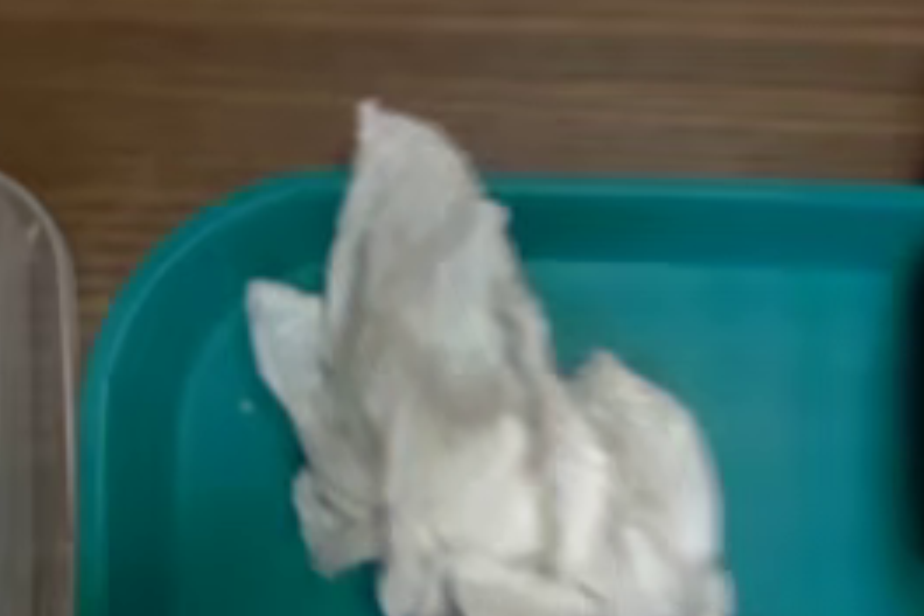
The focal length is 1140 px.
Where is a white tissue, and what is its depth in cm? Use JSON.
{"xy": [505, 477], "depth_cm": 20.5}
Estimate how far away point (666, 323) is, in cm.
23.9
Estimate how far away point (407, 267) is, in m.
0.207
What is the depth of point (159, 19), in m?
0.232
